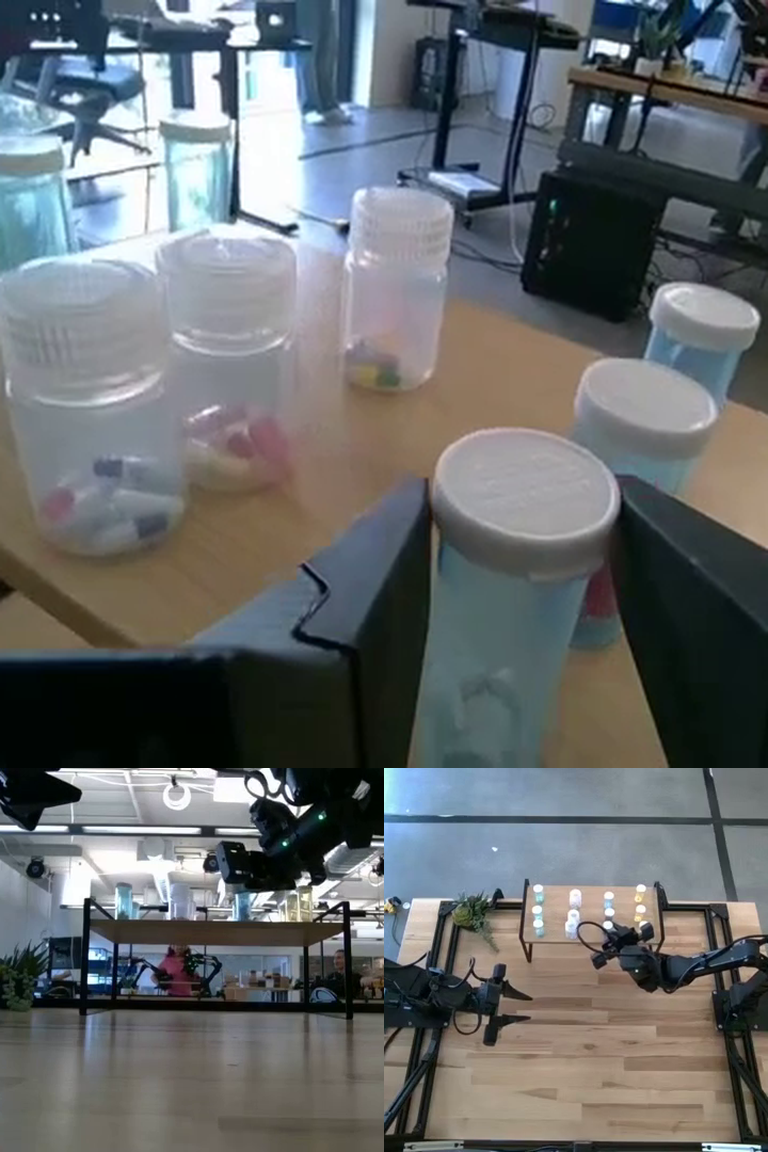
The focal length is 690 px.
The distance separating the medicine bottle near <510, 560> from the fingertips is 17 mm.
